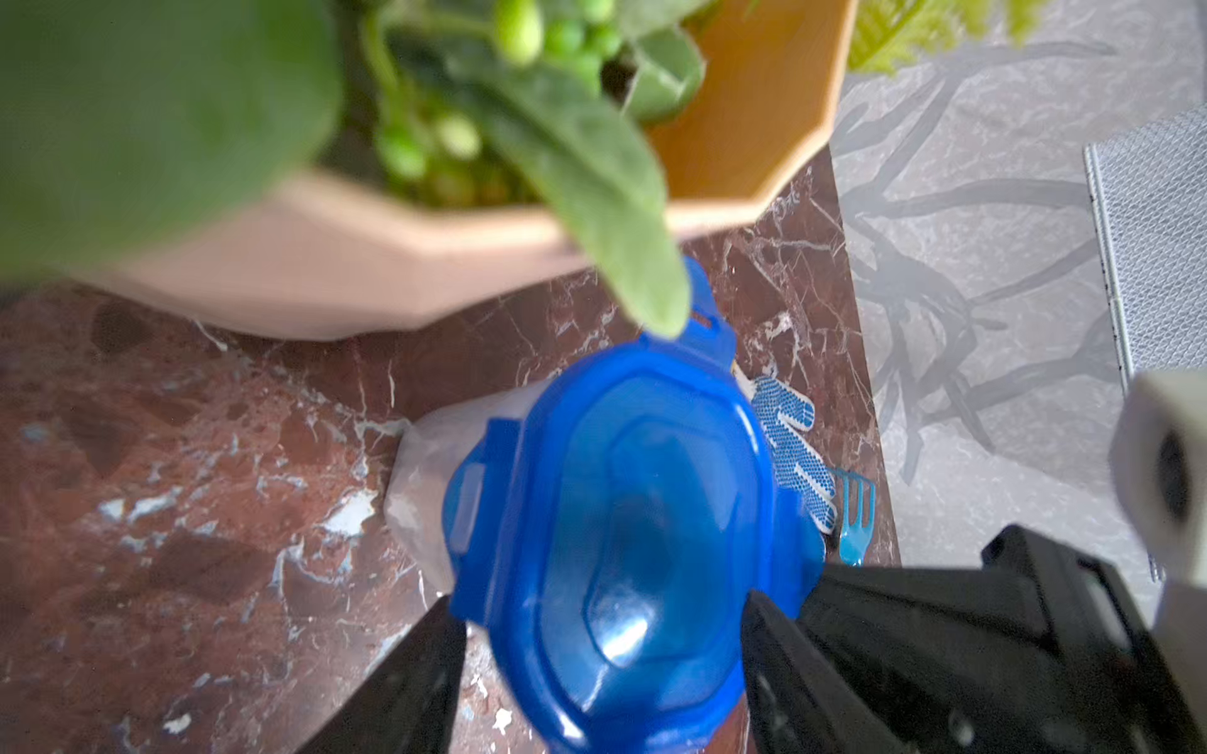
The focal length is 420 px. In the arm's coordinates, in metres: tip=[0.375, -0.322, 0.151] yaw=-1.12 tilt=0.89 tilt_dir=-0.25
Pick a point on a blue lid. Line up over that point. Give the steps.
Blue lid: at (627, 521)
Where the gripper would land: (600, 614)
Offset right in the picture: about 0.002 m
Offset up in the picture: about 0.019 m
Picture right, in the arm's axes = (cos(yaw), sin(yaw)) = (cos(-1.12), sin(-1.12)) = (0.436, -0.900)
Picture up, in the arm's axes = (-sin(yaw), cos(yaw)) = (0.900, 0.436)
Move = offset right * picture right + offset up * picture up = 0.002 * (0.436, -0.900) + 0.019 * (0.900, 0.436) = (0.018, 0.006) m
Goal = tip + move = (0.375, -0.322) + (0.018, 0.006) = (0.393, -0.316) m
Length of the move = sqrt(0.018^2 + 0.006^2) = 0.019 m
Lined up before moving (within 0.02 m)? 0.019 < 0.02, so yes
